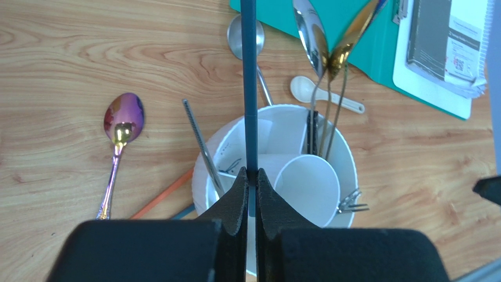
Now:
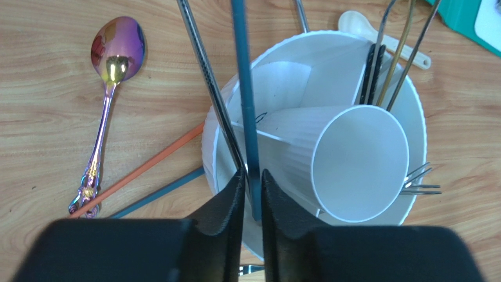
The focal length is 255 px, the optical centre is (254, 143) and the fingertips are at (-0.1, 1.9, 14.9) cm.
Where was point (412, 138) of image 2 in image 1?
[346, 172]
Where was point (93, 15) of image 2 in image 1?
[103, 94]
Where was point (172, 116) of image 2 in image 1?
[166, 165]
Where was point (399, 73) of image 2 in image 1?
[330, 127]
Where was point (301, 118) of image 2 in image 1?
[267, 161]
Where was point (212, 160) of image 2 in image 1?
[205, 200]
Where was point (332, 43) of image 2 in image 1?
[283, 109]
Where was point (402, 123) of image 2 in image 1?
[335, 164]
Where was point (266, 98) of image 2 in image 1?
[240, 147]
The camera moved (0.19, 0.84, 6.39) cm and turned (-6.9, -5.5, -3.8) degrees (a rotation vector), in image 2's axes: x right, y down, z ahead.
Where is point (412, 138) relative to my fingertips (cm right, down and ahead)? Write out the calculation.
In image 1: (346, 172)
Lens distortion: small
Without the rotation = (346, 172) rotated by (6.9, 5.5, 3.8) degrees = (373, 149)
Parallax in x = 373 - 412 = -39 px
Pixels from centre = 373 - 254 = 119 px
Depth = (focal length · move right - pixels from centre · move ahead) / parallax = (255 · 0.19 - 119 · 6.39) / (-39) = (48.45 - 760.41) / (-39) = -711.96 / (-39) = 18.3 cm
Right of the camera ≈ 11.5 cm
Down from the camera ≈ -0.3 cm
Offset = (right, down, depth) - fingertips = (11.5, -0.3, 18.3) - (-0.1, 1.9, 14.9) = (11.6, -2.2, 3.4) cm
Between the fingers? no
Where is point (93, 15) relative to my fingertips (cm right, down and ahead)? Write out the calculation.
In image 1: (103, 94)
Lens distortion: small
Without the rotation = (103, 94) rotated by (6.9, 5.5, 3.8) degrees = (135, 56)
Parallax in x = 135 - 93 = 42 px
Pixels from centre = 135 - 254 = -119 px
Depth = (focal length · move right - pixels from centre · move ahead) / parallax = (255 · 0.19 - (-119) · 6.39) / 42 = (48.45 - (-760.41)) / 42 = 808.86 / 42 = 19.3 cm
Right of the camera ≈ -12.4 cm
Down from the camera ≈ -9.9 cm
Offset = (right, down, depth) - fingertips = (-12.4, -9.9, 19.3) - (-0.1, 1.9, 14.9) = (-12.3, -11.8, 4.4) cm
Between the fingers? no
